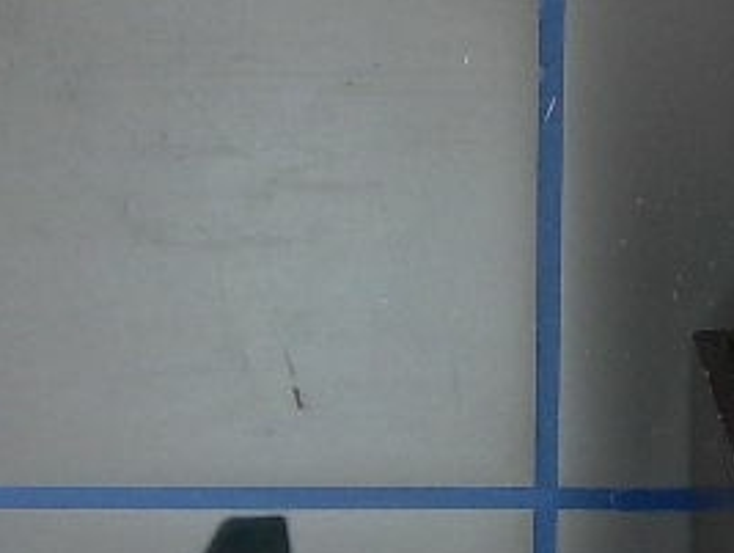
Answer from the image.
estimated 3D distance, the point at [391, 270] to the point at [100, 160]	4.7 inches.
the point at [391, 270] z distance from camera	20.4 inches.
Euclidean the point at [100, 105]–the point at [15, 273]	3.0 inches.
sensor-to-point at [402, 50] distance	19.5 inches.
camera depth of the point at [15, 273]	21.2 inches.
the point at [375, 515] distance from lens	21.5 inches.
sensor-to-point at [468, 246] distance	20.1 inches.
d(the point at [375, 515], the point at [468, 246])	4.8 inches.
